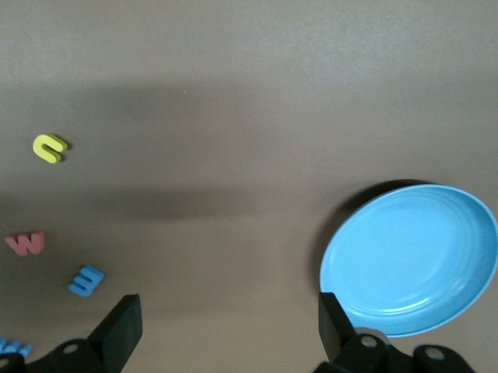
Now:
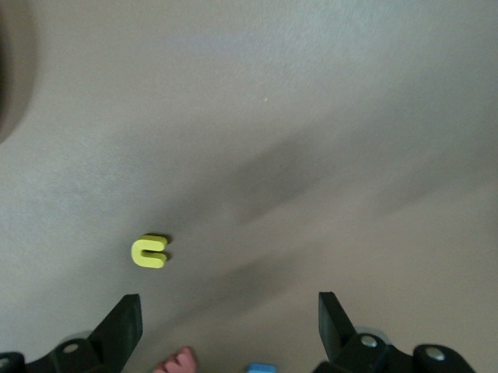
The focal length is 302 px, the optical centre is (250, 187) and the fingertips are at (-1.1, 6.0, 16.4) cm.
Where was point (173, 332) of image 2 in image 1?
[36, 215]
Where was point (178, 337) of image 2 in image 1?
[38, 221]
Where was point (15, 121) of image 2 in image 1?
out of view
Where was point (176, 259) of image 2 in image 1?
[67, 163]
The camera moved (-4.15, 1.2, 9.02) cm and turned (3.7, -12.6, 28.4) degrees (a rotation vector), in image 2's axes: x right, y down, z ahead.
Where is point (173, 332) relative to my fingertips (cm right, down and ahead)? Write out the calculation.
In image 1: (36, 215)
Lens distortion: small
Without the rotation = (36, 215) rotated by (-3.7, 12.6, -28.4) degrees = (157, 305)
Parallax in y = 305 − 332 = -27 px
Pixels from centre = 305 − 187 = 118 px
Depth = (focal length × move down − pixels from centre × move ahead) / parallax = (302 × 1.2 − 118 × 9.02) / (-27) = (362.4 − 1064.36) / (-27) = -701.96 / (-27) = 26.0 cm
Right of the camera = (x − centre x) × depth / focal length = (173 − 250) × 26.0 / 302 = -6.6 cm
Down from the camera = (y − centre y) × depth / focal length = (332 − 187) × 26.0 / 302 = 12.5 cm
From the fingertips = (right, down, depth) − fingertips = (-6.6, 12.5, 26.0) − (-1.1, 6.0, 16.4) = (-5.5, 6.5, 9.6) cm
Between the fingers? no
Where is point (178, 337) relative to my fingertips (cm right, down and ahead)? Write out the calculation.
In image 1: (38, 221)
Lens distortion: small
Without the rotation = (38, 221) rotated by (-3.7, 12.6, -28.4) degrees = (161, 309)
Parallax in y = 309 − 337 = -28 px
Pixels from centre = 309 − 187 = 122 px
Depth = (focal length × move down − pixels from centre × move ahead) / parallax = (302 × 1.2 − 122 × 9.02) / (-28) = (362.4 − 1100.44) / (-28) = -738.04 / (-28) = 26.4 cm
Right of the camera = (x − centre x) × depth / focal length = (178 − 250) × 26.4 / 302 = -6.3 cm
Down from the camera = (y − centre y) × depth / focal length = (337 − 187) × 26.4 / 302 = 13.1 cm
From the fingertips = (right, down, depth) − fingertips = (-6.3, 13.1, 26.4) − (-1.1, 6.0, 16.4) = (-5.2, 7.1, 10.0) cm
Between the fingers? no
